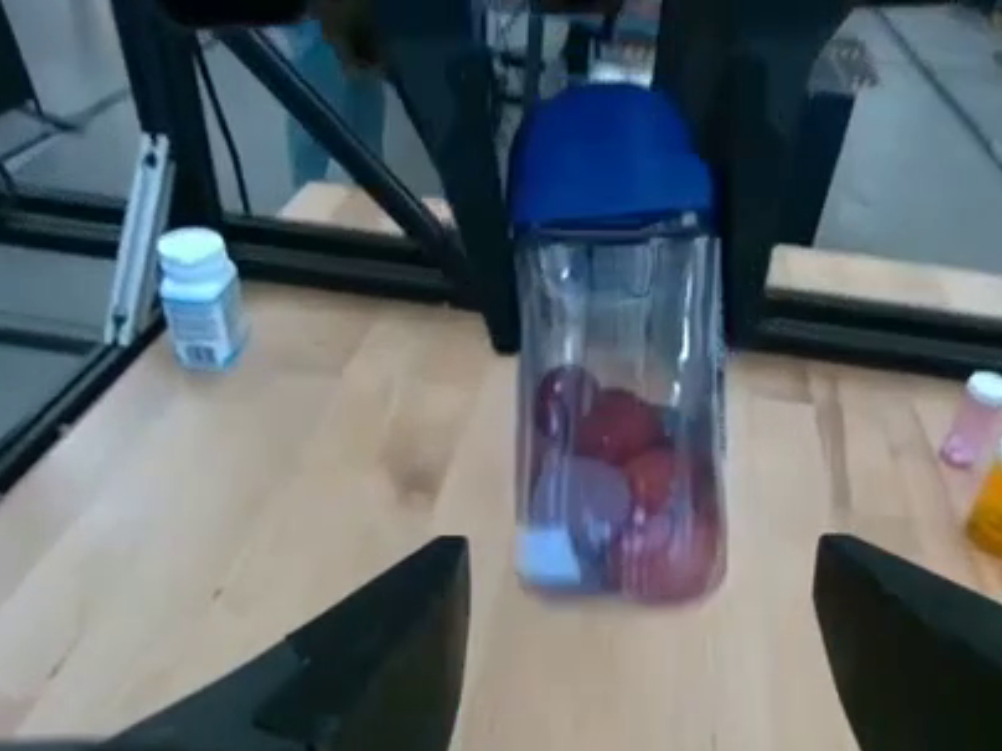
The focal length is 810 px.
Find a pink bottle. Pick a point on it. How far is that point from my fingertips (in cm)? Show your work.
Where the fingertips would meet: pixel (654, 578), depth ≈ 10.9 cm
Pink bottle: pixel (990, 387), depth ≈ 50.3 cm
Ahead = object depth - fingertip depth = 50.3 - 10.9 = 39.4 cm
Right of the fingertips ≈ 25.1 cm
Down from the fingertips ≈ -5.2 cm
Total distance = √(ahead² + right² + down²) = √(39.4² + 25.1² + (-5.2)²) = 47.0 cm
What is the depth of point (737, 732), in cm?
37.2
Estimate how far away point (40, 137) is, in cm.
290.9
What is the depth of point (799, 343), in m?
0.62
